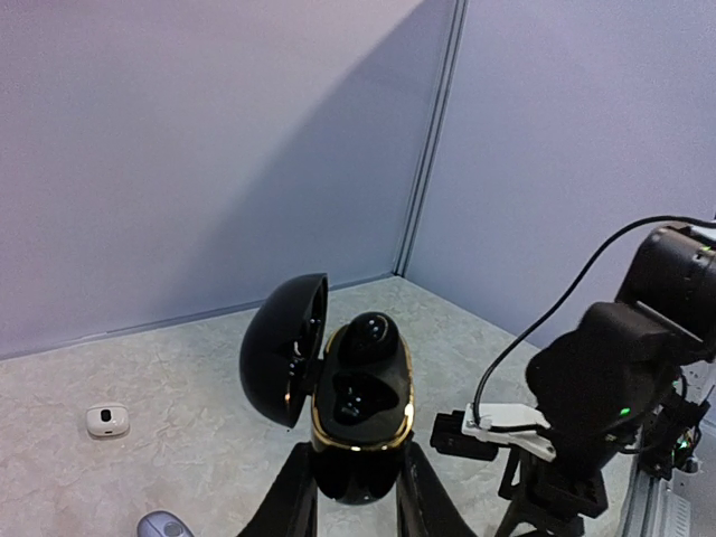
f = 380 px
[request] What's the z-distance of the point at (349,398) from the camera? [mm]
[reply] 83
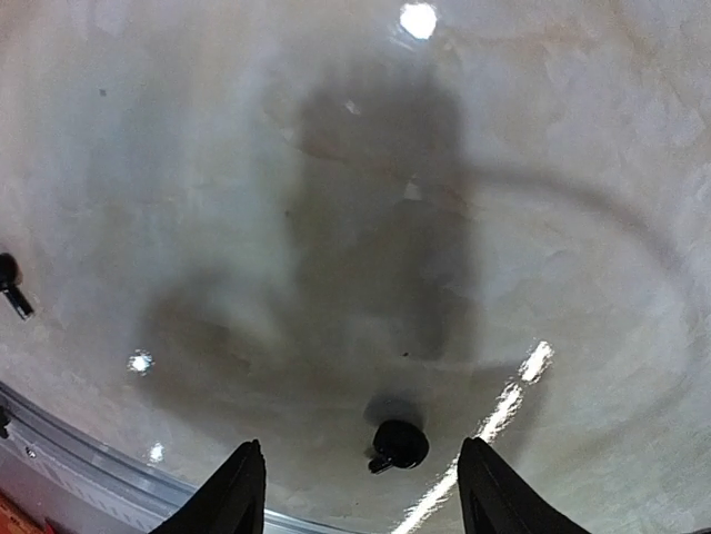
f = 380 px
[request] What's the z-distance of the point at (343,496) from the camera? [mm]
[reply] 146
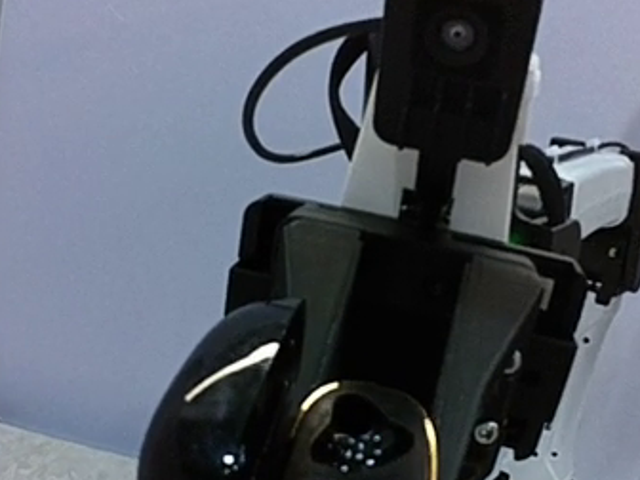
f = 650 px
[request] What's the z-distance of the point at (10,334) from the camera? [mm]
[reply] 893
